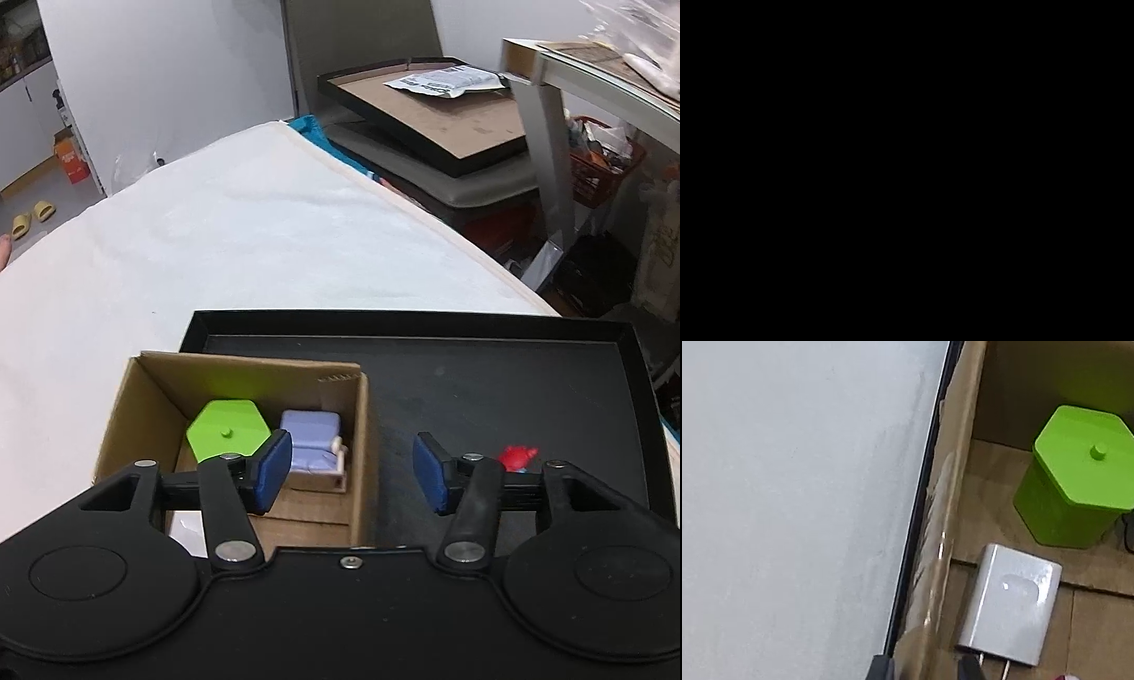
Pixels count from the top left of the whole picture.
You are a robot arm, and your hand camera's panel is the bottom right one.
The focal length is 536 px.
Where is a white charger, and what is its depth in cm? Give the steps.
Pixel: (1009, 605)
Edge pixels: (968, 608), (1046, 630)
Span in pixels = sqrt((1046 - 968)**2 + (630 - 608)**2) = 81 px
True span ~ 3.4 cm
Distance from the camera = focal length * true span / span in pixels = 536 * 3.4 / 81 = 22.5 cm
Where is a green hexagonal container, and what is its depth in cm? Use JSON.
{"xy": [1085, 476], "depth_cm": 21.2}
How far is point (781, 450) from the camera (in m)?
0.271
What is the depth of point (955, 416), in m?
0.179
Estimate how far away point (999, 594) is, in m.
0.219
